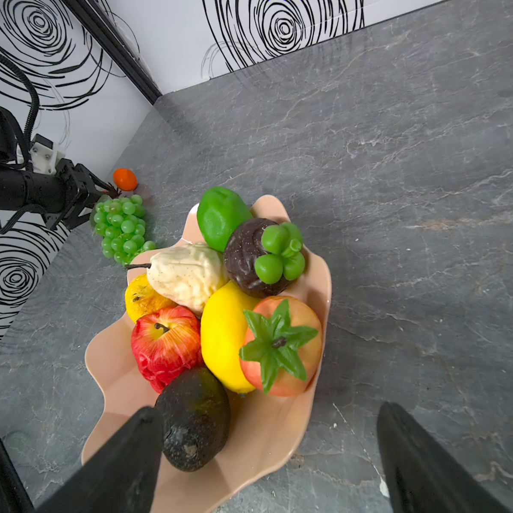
**Question:** Relative to the red apple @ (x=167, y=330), is steering to the right a move away from or toward it?
a: away from
b: toward
**Answer:** a

**Question:** Which side of the image has the red apple in it, left or right?
a: left
b: right
**Answer:** a

